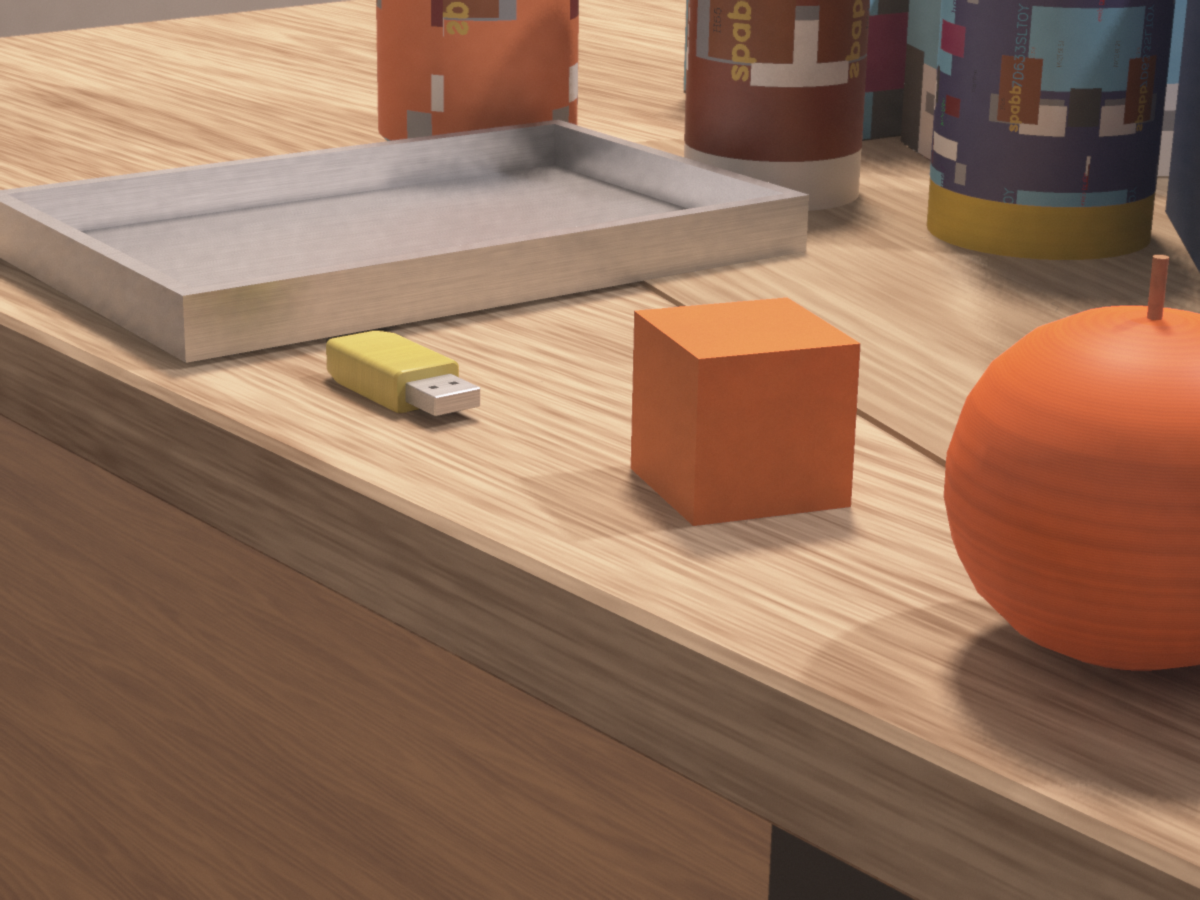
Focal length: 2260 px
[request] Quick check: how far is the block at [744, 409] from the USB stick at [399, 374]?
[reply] The distance of the block at [744, 409] from the USB stick at [399, 374] is about 9.4 cm.
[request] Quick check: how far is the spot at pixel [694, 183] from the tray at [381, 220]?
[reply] The distance of the spot at pixel [694, 183] from the tray at [381, 220] is about 9.2 cm.
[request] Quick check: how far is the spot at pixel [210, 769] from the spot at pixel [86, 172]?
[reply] The distance of the spot at pixel [210, 769] from the spot at pixel [86, 172] is about 120.4 cm.
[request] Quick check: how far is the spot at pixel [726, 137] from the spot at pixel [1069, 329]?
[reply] The distance of the spot at pixel [726, 137] from the spot at pixel [1069, 329] is about 31.7 cm.
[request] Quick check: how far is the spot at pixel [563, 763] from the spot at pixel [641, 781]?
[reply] The distance of the spot at pixel [563, 763] from the spot at pixel [641, 781] is about 7.1 cm.
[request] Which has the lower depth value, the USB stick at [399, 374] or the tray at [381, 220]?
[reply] In the depth comparison of the USB stick at [399, 374] and the tray at [381, 220], the closer one is the USB stick.
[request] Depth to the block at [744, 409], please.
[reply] The distance from the camera to the block at [744, 409] is 43.2 cm.
